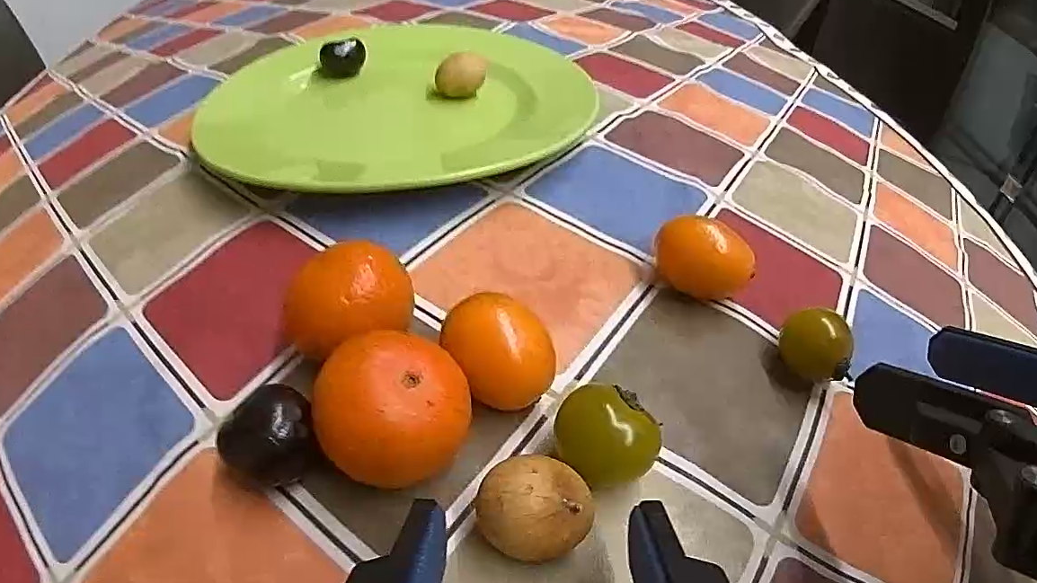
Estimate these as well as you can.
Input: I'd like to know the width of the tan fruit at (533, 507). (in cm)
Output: 3 cm
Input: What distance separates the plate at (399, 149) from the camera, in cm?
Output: 24 cm
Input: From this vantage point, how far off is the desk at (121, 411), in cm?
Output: 14 cm
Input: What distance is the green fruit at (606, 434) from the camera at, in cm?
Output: 14 cm
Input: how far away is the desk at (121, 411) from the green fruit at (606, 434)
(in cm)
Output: 15 cm
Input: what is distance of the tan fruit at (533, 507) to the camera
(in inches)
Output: 5 in
